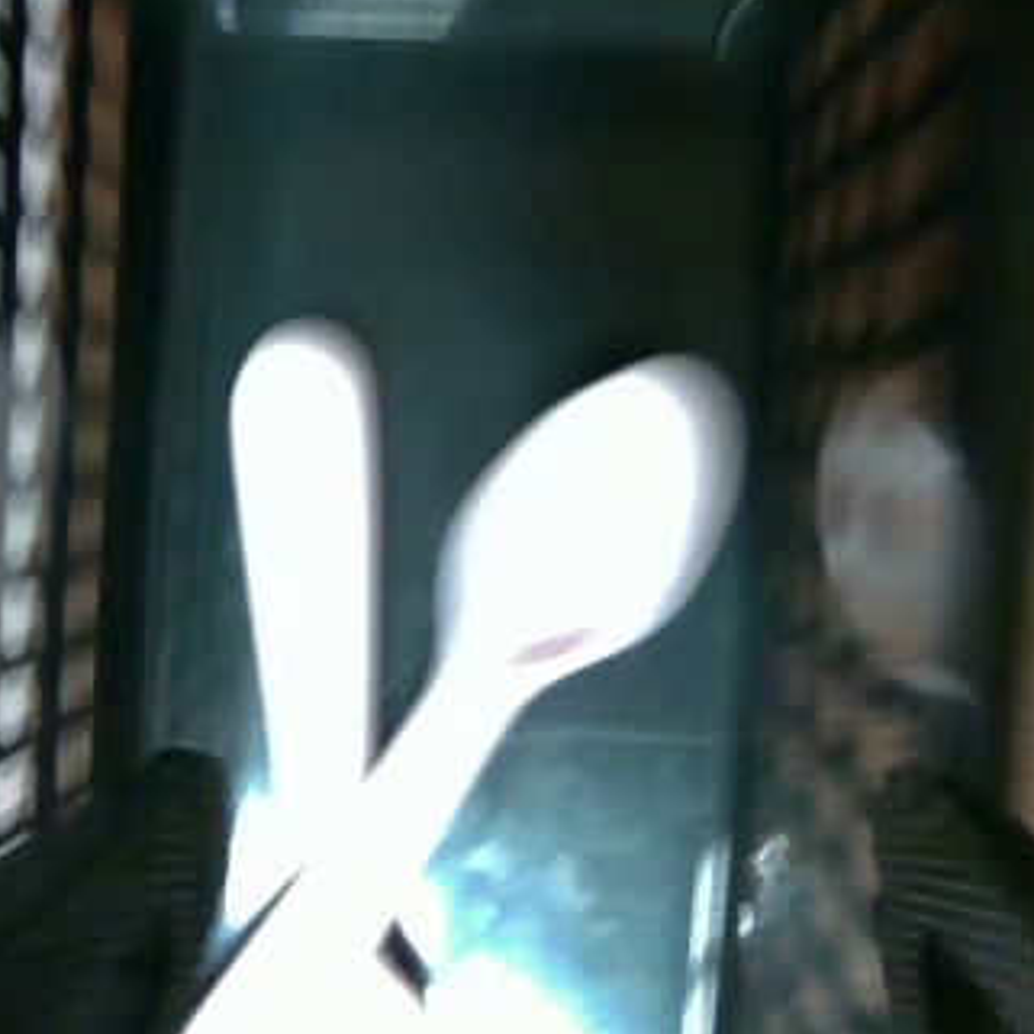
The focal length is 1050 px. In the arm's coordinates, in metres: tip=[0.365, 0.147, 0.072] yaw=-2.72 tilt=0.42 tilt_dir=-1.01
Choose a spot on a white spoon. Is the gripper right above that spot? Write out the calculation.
White spoon: pixel (581, 542)
Where the gripper would land: (576, 667)
Offset right in the picture ~ 0.000 m
Offset up in the picture ~ 0.020 m
Picture right, in the arm's axes = (cos(yaw), sin(yaw)) = (cos(-2.72), sin(-2.72)) = (-0.912, -0.409)
Picture up, in the arm's axes = (-sin(yaw), cos(yaw)) = (0.409, -0.912)
Move = offset right * picture right + offset up * picture up = 0.000 * (-0.912, -0.409) + 0.020 * (0.409, -0.912) = (0.008, -0.018) m
New position = tip + move = (0.365, 0.147) + (0.008, -0.018) = (0.373, 0.129) m
Distance to move = sqrt(0.008**2 + (-0.018)**2) = 0.01970 m
Lined up (within 0.02 m)? 0.01970 < 0.02, so yes
